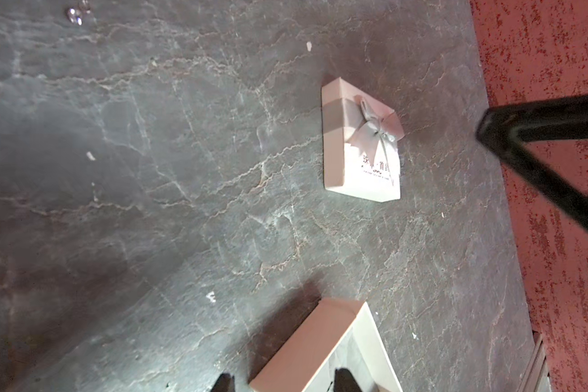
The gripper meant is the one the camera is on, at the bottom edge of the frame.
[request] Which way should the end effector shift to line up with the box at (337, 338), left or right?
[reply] My answer: right.
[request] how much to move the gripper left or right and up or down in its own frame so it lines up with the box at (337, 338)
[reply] The gripper should go 28mm to the right and 40mm down.
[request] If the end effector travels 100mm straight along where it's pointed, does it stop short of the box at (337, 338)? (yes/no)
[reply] No.
